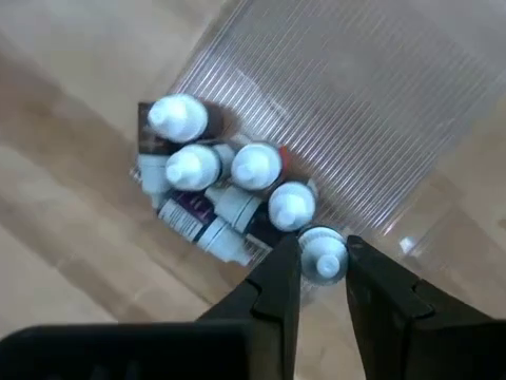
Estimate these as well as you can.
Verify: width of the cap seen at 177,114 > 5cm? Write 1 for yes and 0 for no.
0
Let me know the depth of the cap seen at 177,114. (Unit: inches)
5.1in from the camera.
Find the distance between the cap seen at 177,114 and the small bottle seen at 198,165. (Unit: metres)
roughly 0.021m
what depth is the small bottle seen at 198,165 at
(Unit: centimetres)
I'd estimate 12.6cm.
